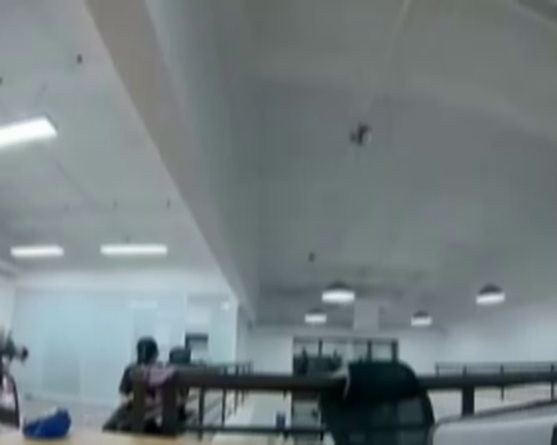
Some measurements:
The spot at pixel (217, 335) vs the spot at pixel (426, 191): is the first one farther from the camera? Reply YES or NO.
YES
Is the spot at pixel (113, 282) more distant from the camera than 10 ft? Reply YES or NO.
YES
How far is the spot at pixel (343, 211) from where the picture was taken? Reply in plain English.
Looks like 14.2 ft.
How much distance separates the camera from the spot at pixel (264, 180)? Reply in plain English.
Roughly 13.0 ft from the viewpoint.
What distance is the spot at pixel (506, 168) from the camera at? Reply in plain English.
10.4 ft.
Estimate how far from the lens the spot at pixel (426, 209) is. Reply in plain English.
13.3 ft or so.
